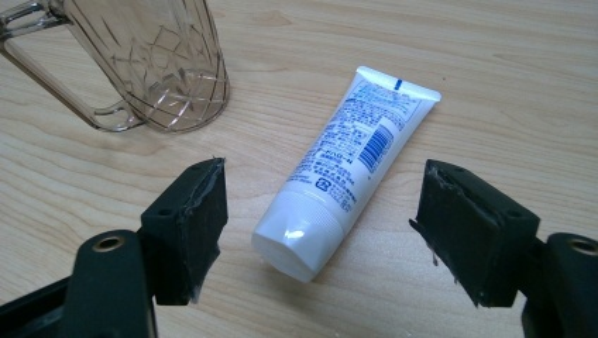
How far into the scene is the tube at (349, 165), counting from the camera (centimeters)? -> 15.0
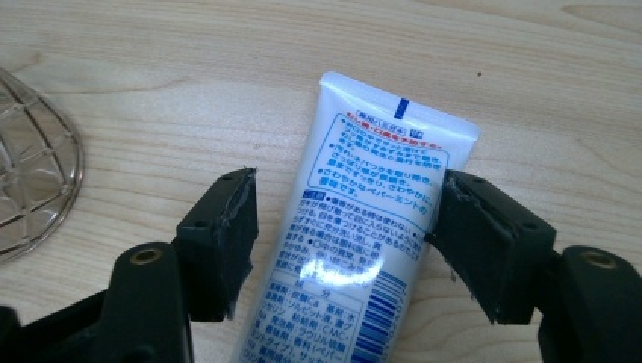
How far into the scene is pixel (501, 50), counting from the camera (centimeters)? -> 13.8
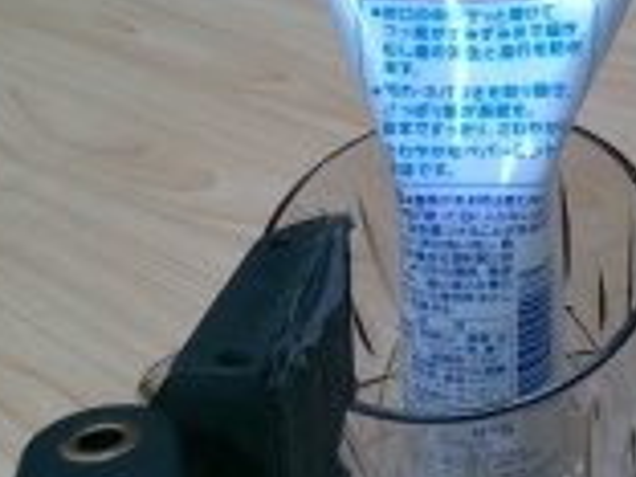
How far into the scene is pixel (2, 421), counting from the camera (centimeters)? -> 30.2
